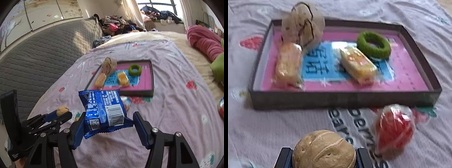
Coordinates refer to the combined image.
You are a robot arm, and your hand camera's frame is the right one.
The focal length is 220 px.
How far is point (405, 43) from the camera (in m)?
0.453
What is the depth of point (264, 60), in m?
0.378
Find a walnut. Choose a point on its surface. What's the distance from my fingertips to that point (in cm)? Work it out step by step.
Where the fingertips would meet: at (326, 154), depth ≈ 13.1 cm
Walnut: at (323, 164), depth ≈ 10.1 cm
Ahead = object depth - fingertip depth = 10.1 - 13.1 = -3.0 cm
Right of the fingertips ≈ -0.1 cm
Down from the fingertips ≈ -0.3 cm
Distance = √(ahead² + right² + down²) = √((-3.0)² + (-0.1)² + (-0.3)²) = 3.0 cm
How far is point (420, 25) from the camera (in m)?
0.541
